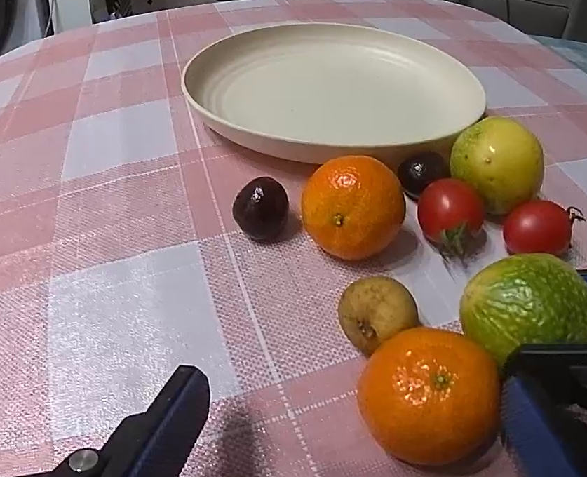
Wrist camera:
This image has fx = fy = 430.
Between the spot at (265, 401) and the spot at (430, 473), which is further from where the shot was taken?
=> the spot at (265, 401)
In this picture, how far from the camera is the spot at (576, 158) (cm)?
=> 25.5 centimeters
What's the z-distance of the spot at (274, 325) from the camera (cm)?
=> 19.2 centimeters
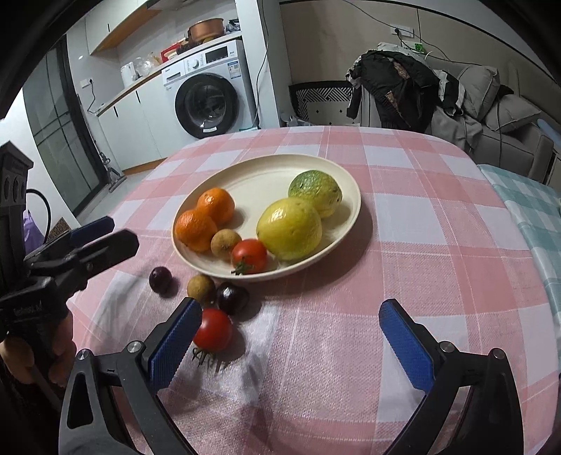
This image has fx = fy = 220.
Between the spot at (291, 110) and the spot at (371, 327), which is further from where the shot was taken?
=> the spot at (291, 110)
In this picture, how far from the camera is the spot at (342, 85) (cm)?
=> 166.7 centimeters
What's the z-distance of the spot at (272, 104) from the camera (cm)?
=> 130.8 centimeters
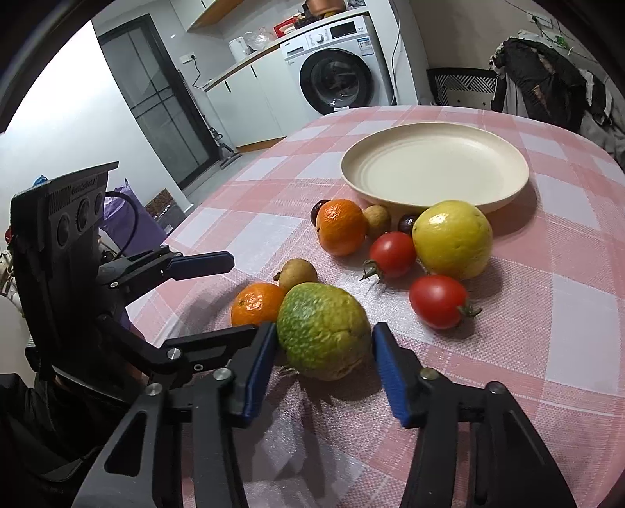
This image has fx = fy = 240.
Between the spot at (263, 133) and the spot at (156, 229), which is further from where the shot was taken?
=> the spot at (263, 133)
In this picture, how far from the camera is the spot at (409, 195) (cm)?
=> 21.1 centimeters
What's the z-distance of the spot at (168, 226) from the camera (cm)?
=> 142.0 centimeters
